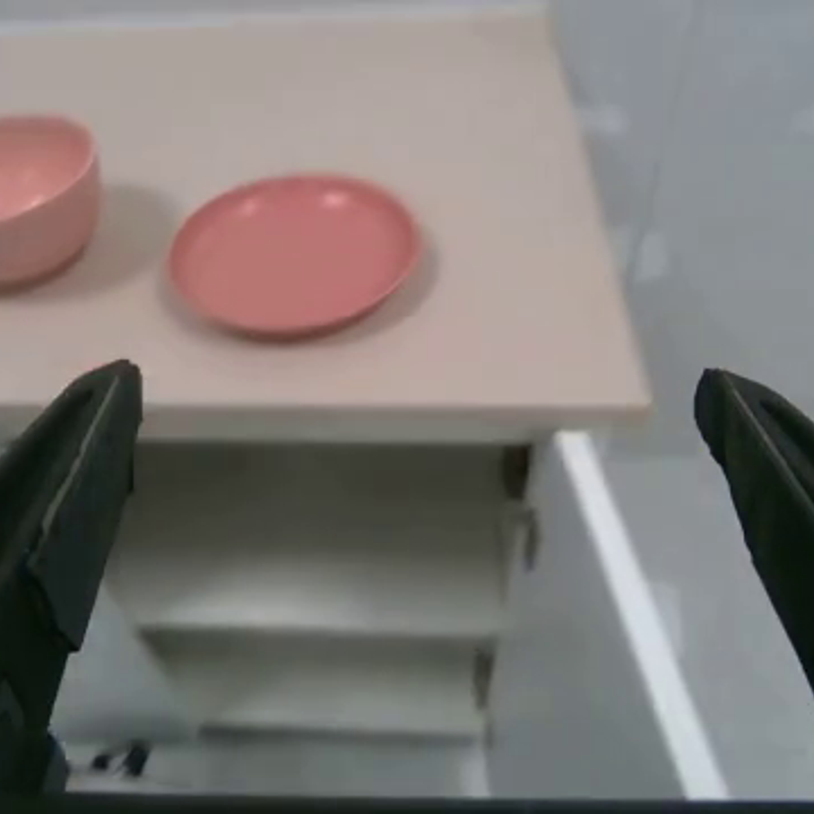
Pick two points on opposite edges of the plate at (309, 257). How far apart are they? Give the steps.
Actual span: about 16.5 cm
Edge pixels: (170, 257), (417, 257)
Span in the image = 417 - 170 = 247 px
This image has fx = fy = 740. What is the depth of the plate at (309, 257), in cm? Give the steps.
Distance = focal length * actual span / span in the image = 740 * 16.5 / 247 = 49.4 cm
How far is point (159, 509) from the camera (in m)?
0.827
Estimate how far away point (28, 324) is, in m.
0.484
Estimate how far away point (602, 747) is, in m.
0.424
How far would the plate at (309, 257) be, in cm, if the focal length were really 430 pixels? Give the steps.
Distance = focal length * actual span / span in the image = 430 * 16.5 / 247 = 28.7 cm
